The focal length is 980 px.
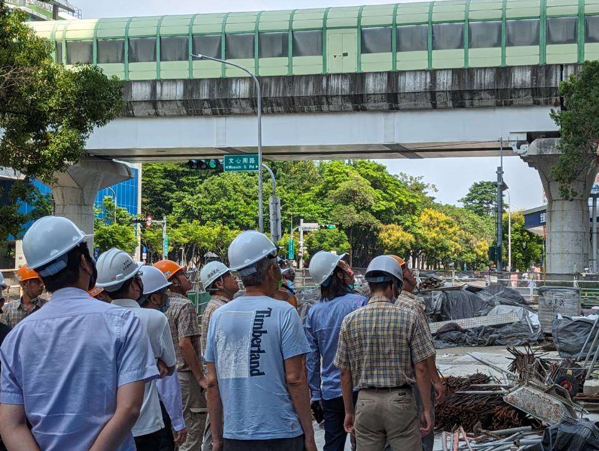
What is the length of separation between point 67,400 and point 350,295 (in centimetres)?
423

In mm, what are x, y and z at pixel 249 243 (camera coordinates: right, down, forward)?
(-253, 91, 5019)

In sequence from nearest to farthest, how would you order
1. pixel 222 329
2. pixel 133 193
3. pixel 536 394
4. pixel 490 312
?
pixel 222 329, pixel 536 394, pixel 490 312, pixel 133 193

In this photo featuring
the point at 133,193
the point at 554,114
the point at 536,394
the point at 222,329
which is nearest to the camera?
the point at 222,329

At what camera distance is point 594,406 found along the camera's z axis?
1205cm

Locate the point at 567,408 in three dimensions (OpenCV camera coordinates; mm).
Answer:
(2834, 1929, 10234)

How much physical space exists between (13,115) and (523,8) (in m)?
18.2

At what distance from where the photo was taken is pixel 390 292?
244 inches

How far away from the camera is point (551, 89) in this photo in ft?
106

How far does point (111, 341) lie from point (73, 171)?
3583 cm

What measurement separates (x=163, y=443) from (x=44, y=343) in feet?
7.32

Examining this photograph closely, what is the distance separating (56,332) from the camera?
3.50 metres

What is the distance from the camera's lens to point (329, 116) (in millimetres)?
34775

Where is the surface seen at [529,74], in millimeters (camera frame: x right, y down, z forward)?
(7686, -5055, 32434)

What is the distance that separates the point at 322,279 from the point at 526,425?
152 inches

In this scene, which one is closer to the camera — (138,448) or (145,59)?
(138,448)

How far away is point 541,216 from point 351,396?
58.2m

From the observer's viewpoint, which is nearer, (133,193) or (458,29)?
(458,29)

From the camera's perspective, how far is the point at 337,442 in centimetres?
703

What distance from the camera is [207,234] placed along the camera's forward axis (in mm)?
72566

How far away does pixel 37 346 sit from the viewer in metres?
3.52

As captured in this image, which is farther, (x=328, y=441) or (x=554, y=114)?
(x=554, y=114)

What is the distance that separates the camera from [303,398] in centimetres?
478
